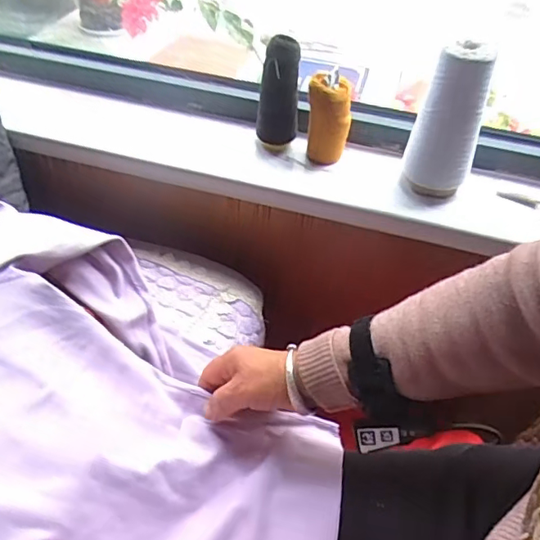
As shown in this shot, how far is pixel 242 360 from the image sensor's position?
0.501 metres

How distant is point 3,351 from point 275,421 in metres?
0.271

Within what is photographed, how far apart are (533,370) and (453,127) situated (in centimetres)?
38.1

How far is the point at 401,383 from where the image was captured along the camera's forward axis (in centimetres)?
43.0

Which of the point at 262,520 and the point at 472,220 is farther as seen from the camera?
the point at 472,220

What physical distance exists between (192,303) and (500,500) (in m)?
0.441

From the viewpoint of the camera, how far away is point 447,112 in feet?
2.132

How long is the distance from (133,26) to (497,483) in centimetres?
162.5

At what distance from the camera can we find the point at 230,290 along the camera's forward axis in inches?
29.95

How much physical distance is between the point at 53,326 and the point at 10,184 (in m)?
0.384

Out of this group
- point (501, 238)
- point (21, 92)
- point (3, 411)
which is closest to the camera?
point (3, 411)

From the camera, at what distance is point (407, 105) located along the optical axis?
2.162m

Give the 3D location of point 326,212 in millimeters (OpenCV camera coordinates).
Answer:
(75, -78, 707)

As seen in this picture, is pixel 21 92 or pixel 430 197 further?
pixel 21 92

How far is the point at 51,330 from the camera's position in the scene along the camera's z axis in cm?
46.1

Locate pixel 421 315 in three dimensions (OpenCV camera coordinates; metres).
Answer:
(0.121, 0.036, 0.419)

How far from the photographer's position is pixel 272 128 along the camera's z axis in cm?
73.6

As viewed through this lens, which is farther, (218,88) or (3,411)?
(218,88)

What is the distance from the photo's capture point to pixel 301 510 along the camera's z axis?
0.480m

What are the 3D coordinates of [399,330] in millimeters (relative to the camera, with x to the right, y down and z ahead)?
(106, 50, 428)

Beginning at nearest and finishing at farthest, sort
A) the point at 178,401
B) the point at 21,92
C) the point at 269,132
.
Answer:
the point at 178,401
the point at 269,132
the point at 21,92

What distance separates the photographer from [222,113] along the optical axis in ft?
2.677

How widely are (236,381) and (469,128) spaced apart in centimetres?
43.5
